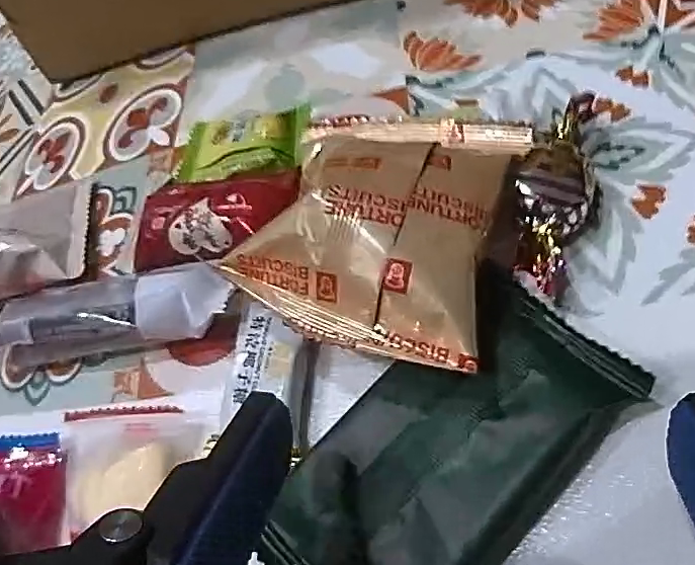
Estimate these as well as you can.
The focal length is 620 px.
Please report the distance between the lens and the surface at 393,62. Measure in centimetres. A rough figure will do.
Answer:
around 21cm
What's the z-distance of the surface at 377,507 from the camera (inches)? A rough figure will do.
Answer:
around 5in
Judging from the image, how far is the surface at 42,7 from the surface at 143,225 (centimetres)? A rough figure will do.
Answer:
around 14cm
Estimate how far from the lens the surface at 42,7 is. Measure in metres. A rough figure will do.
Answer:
around 0.24m
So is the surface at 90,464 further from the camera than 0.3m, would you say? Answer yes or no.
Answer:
no
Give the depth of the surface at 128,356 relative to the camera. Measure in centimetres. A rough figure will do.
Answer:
around 19cm
